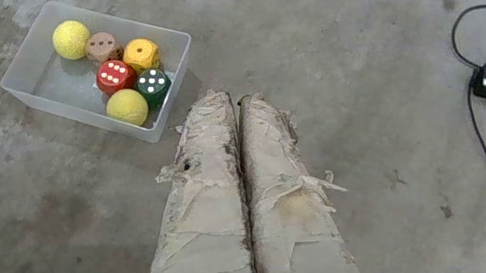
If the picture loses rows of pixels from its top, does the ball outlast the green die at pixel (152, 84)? No.
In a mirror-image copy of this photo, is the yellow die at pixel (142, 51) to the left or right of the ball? Left.
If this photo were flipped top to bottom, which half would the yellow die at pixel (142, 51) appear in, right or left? Left.
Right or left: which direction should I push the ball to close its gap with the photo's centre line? Right.
